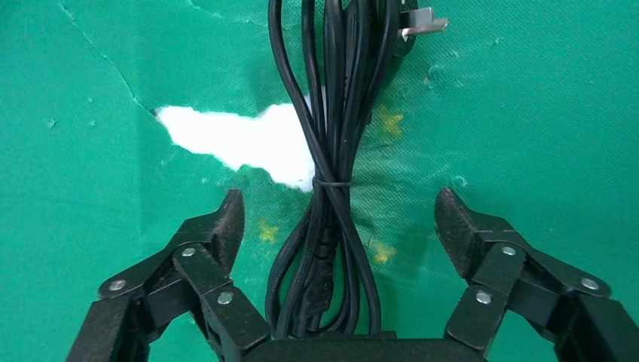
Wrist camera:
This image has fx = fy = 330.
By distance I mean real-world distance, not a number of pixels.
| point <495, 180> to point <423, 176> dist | 0.026 m. |
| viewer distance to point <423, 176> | 0.124 m. |
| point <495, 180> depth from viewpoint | 0.121 m. |
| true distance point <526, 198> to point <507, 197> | 0.006 m. |
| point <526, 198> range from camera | 0.120 m. |
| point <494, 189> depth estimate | 0.121 m. |
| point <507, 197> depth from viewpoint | 0.121 m. |
